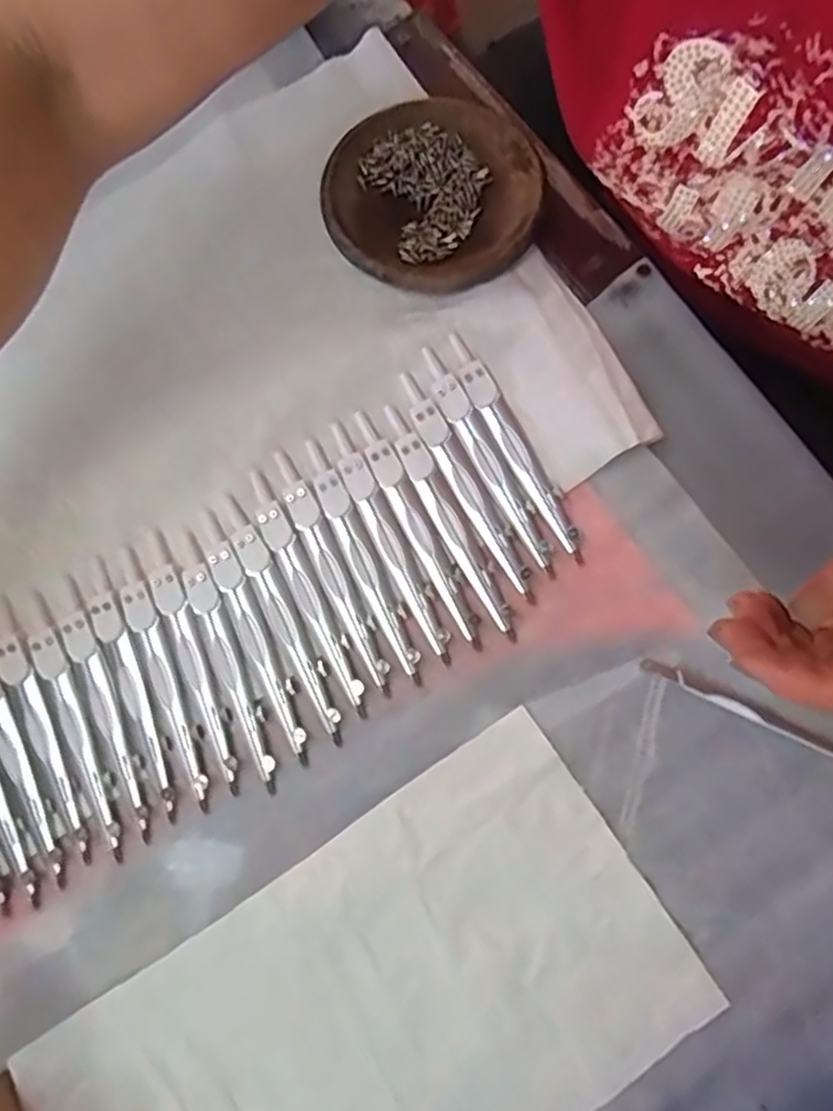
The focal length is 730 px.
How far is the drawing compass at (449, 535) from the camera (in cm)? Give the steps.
Edges: (388, 406), (509, 635)
Actual size ≈ 12.7 cm
Size in pixels = √((509 − 388)² + (635 − 406)²) = 259 px
Depth = focal length × actual size / size in pixels = 730 × 12.7 / 259 = 35.8 cm
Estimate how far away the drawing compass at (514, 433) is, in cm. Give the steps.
Edges: (452, 333), (573, 555)
Actual size ≈ 12.5 cm
Size in pixels = √((573 − 452)² + (555 − 333)²) = 253 px
Depth = focal length × actual size / size in pixels = 730 × 12.5 / 253 = 36.1 cm
